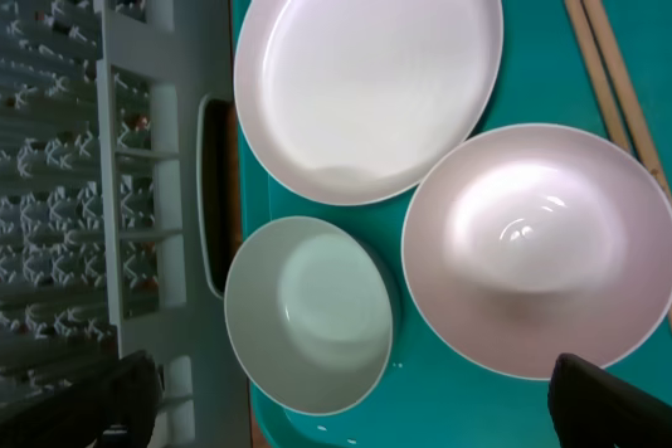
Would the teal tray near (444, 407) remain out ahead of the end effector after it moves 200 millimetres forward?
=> No.
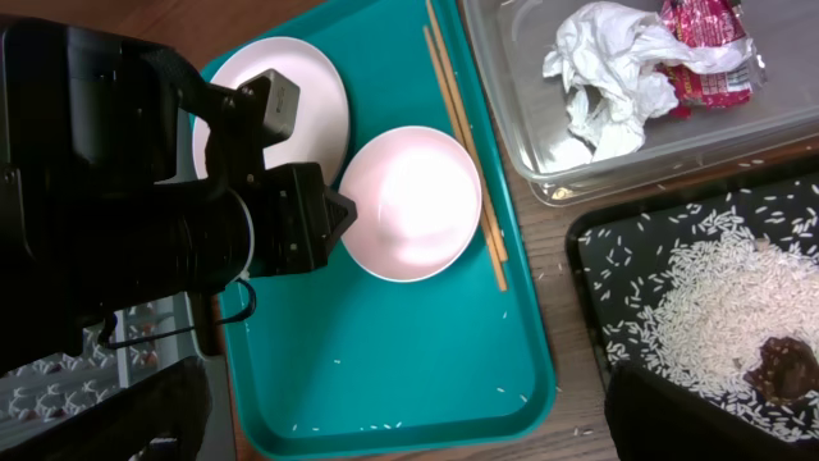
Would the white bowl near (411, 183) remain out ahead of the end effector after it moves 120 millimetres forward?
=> Yes.
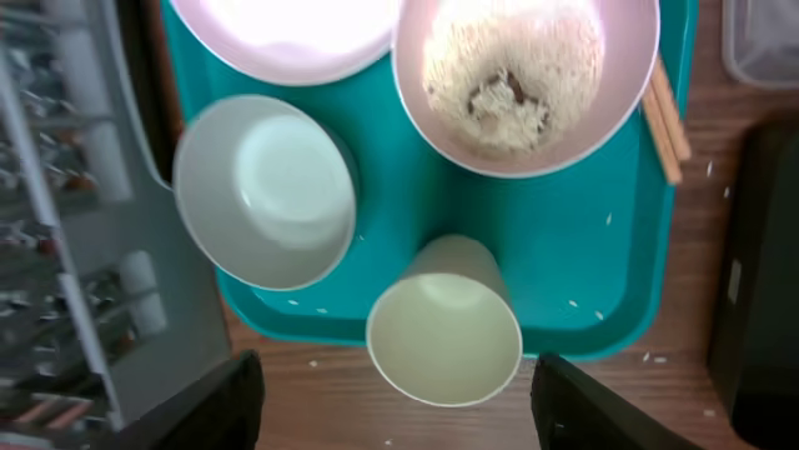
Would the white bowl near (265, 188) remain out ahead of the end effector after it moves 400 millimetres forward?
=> No.
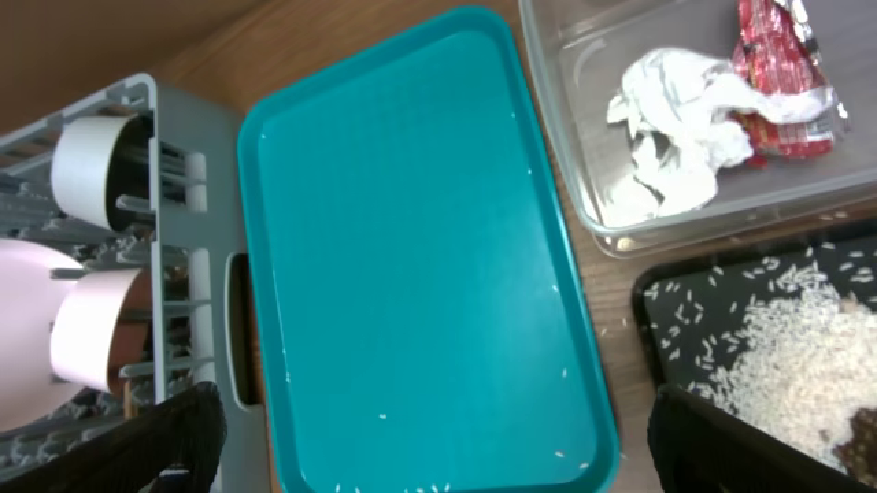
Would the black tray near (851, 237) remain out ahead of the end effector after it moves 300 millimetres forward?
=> No.
